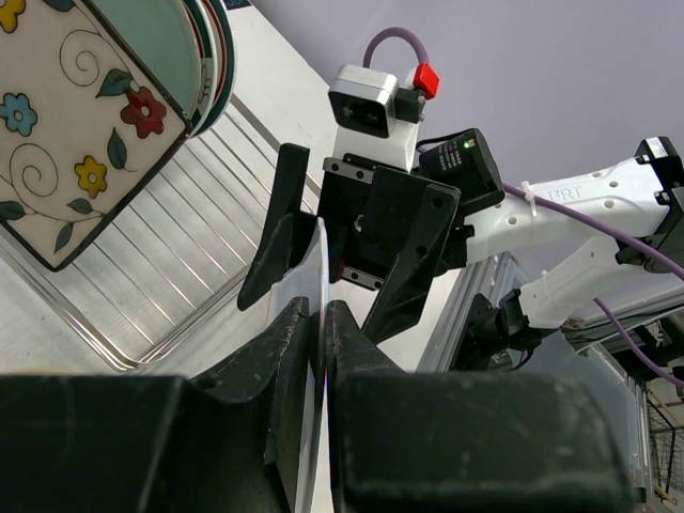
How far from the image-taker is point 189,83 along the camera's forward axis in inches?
16.89

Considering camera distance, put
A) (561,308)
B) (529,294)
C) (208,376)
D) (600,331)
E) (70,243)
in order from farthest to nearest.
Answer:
1. (600,331)
2. (529,294)
3. (561,308)
4. (70,243)
5. (208,376)

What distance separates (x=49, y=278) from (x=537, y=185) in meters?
0.492

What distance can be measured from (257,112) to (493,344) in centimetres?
55.7

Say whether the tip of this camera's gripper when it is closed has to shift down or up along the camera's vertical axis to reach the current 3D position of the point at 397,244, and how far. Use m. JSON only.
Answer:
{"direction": "up", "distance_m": 0.029}

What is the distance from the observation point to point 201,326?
480mm

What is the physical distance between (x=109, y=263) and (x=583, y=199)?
484mm

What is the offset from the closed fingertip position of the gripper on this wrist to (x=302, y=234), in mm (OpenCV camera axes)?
(-18, -36, 171)

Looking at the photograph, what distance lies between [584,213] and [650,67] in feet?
1.502

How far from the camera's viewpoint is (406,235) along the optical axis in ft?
0.980

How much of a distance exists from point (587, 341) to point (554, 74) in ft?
1.967

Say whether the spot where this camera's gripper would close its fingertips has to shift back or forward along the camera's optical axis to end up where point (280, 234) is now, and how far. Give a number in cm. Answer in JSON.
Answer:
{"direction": "forward", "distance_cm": 14.0}

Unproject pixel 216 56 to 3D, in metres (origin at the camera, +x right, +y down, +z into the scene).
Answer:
(-0.121, -0.210, 0.428)

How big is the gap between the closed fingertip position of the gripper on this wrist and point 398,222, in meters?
0.162

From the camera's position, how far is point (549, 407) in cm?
3.3

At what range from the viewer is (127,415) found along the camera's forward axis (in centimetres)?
3.2

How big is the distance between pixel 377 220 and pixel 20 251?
35.5 cm

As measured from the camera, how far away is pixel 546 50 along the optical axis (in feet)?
2.306

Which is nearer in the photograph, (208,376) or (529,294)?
(208,376)

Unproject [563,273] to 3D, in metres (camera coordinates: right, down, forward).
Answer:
(0.304, 0.017, 0.551)

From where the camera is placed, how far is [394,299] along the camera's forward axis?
0.269 meters

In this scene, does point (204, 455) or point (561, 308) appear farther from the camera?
point (561, 308)

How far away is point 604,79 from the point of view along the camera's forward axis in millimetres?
690

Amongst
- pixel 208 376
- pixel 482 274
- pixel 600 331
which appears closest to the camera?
pixel 208 376

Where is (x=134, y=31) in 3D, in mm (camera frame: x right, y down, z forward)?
(-204, -233, 423)

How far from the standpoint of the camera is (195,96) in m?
0.434

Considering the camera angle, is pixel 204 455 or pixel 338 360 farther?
pixel 338 360
